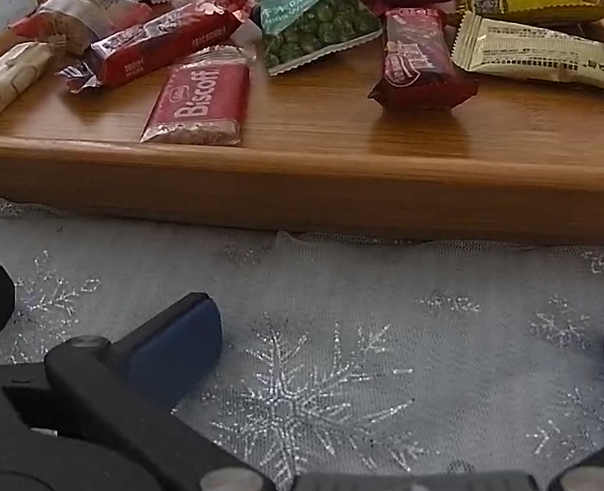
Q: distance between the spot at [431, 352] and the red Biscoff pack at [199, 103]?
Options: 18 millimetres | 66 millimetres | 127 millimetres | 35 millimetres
127 millimetres

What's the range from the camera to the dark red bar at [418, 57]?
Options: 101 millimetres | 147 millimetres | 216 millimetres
216 millimetres

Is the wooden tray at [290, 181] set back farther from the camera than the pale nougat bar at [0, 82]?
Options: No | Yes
No

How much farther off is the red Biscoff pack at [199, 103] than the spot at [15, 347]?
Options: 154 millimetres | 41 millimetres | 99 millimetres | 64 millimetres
64 millimetres

